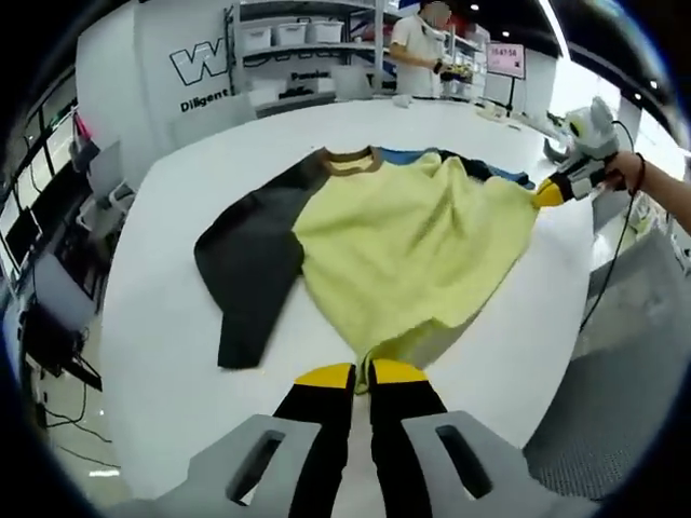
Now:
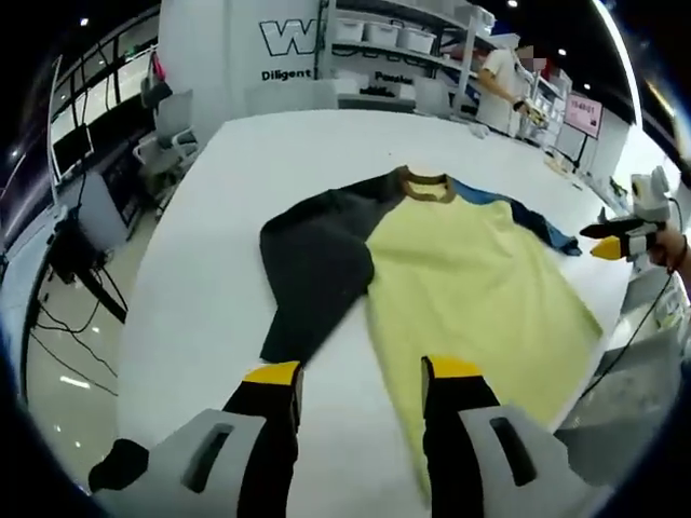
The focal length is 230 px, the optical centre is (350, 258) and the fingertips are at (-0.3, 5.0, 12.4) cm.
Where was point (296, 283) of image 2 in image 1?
[234, 287]
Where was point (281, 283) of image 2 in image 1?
[221, 291]
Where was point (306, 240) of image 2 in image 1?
[236, 244]
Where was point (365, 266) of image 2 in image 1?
[294, 249]
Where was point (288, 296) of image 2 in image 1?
[231, 301]
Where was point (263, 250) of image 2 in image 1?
[200, 267]
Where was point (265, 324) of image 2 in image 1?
[215, 334]
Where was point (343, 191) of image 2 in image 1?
[265, 189]
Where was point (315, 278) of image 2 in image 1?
[250, 277]
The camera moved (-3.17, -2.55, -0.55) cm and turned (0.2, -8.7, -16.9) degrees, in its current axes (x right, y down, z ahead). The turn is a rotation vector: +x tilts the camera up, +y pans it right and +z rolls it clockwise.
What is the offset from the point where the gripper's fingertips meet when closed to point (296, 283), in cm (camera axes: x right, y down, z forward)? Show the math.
Match in image 1: (234, 287)
Lens distortion: too large to triangulate
Depth by eye ≈ 22.3 cm
Right of the camera ≈ -5.4 cm
Down from the camera ≈ 2.4 cm
From the fingertips = (right, down, depth) − fingertips = (-5.4, 2.4, 22.3) − (-0.3, 5.0, 12.4) = (-5.1, -2.6, 9.9) cm
Would the fingertips close on that exact spot? no
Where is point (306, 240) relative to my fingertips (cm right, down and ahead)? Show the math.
Match in image 1: (236, 244)
Lens distortion: too large to triangulate
Depth by eye ≈ 26.6 cm
Right of the camera ≈ -5.2 cm
Down from the camera ≈ -2.2 cm
From the fingertips = (right, down, depth) − fingertips = (-5.2, -2.2, 26.6) − (-0.3, 5.0, 12.4) = (-4.9, -7.2, 14.2) cm
Would the fingertips close on that exact spot? no
